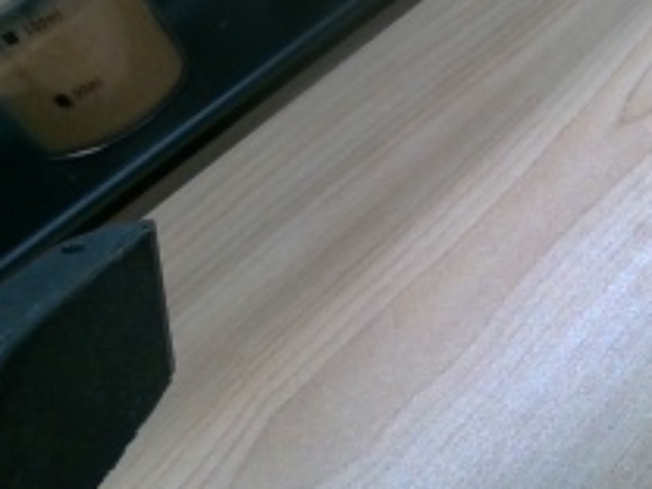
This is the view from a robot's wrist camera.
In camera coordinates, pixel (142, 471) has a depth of 13.8 cm.
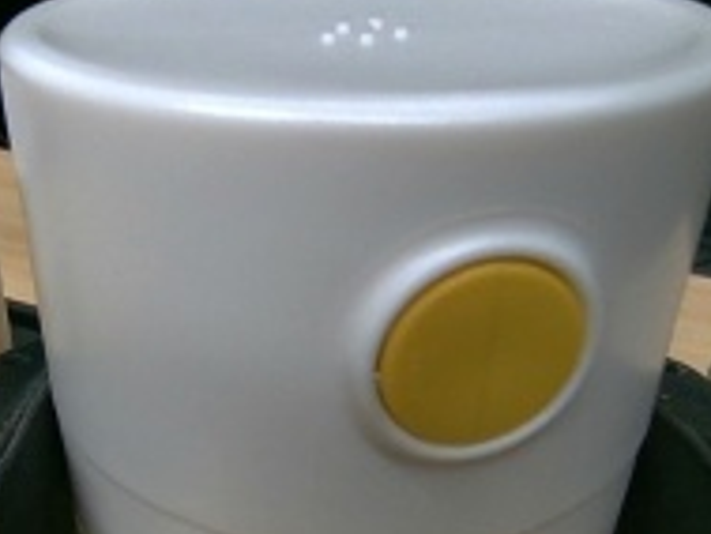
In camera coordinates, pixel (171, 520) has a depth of 6.0 cm.
